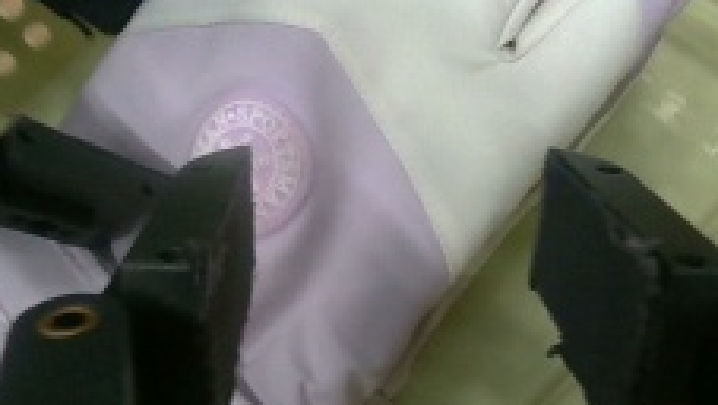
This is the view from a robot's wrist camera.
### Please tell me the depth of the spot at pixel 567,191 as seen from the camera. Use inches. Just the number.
3.6

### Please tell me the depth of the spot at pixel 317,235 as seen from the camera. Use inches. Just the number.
5.0

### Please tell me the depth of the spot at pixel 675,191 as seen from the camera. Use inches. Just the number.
7.8

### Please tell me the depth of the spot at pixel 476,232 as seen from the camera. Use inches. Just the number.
5.0

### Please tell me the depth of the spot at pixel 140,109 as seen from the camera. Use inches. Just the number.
5.8

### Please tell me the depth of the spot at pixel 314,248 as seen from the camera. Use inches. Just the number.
5.0

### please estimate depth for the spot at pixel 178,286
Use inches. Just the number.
2.8

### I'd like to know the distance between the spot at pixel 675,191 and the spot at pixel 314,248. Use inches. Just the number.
4.8

